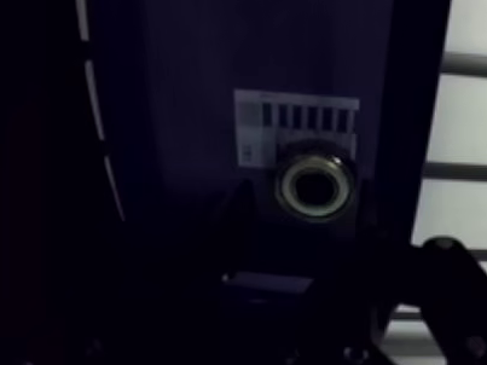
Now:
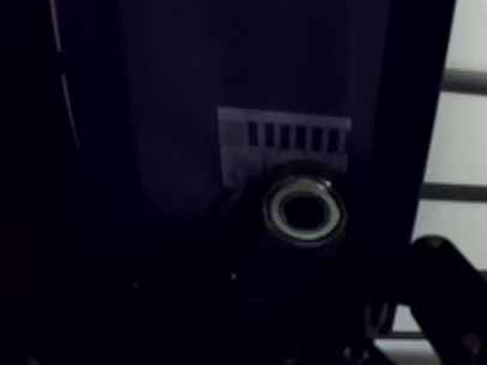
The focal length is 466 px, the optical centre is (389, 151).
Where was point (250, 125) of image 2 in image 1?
[265, 106]
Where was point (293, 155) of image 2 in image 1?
[304, 134]
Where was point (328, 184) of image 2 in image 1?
[337, 161]
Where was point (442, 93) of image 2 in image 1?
[442, 76]
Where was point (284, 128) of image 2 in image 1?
[297, 109]
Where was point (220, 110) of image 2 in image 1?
[236, 92]
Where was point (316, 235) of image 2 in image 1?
[325, 211]
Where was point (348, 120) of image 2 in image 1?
[356, 101]
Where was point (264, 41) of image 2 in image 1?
[278, 27]
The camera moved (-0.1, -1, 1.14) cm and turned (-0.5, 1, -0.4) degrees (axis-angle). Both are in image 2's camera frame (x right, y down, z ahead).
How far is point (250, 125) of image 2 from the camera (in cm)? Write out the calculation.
Match in image 1: (265, 106)
Lens distortion: small
With the camera's turn undone = (265, 106) rotated by (0.5, -1, 0.4) degrees = (256, 101)
Parallax in y = 101 − 125 = -24 px
Pixels from centre = 101 − 151 = -50 px
Depth = (focal length × move down − pixels from centre × move ahead) / parallax = (466 × (-1) − (-50) × 1.14) / (-24) = (-466 − (-57)) / (-24) = -409 / (-24) = 17.0 cm
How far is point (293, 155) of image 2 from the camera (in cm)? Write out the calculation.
Match in image 1: (304, 134)
Lens distortion: small
With the camera's turn undone = (304, 134) rotated by (0.5, -1, 0.4) degrees = (296, 129)
Parallax in y = 129 − 155 = -26 px
Pixels from centre = 129 − 151 = -22 px
Depth = (focal length × move down − pixels from centre × move ahead) / parallax = (466 × (-1) − (-22) × 1.14) / (-26) = (-466 − (-25.08)) / (-26) = -440.92 / (-26) = 17.0 cm
